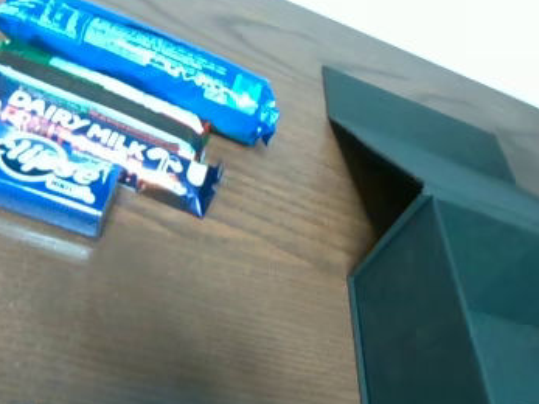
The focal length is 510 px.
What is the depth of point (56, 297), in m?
0.229
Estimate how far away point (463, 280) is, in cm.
31.0
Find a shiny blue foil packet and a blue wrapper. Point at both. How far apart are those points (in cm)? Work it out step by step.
Shiny blue foil packet: at (13, 100), depth ≈ 26.5 cm
Blue wrapper: at (58, 22), depth ≈ 29.1 cm
Gap in the image plane ≈ 5.5 cm
Depth gap = 29.1 - 26.5 = 2.6 cm
Straight-line distance = √(gap in the image plane² + depth gap²) = √(5.5² + 2.6²) = 6.1 cm
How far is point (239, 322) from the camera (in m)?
0.262
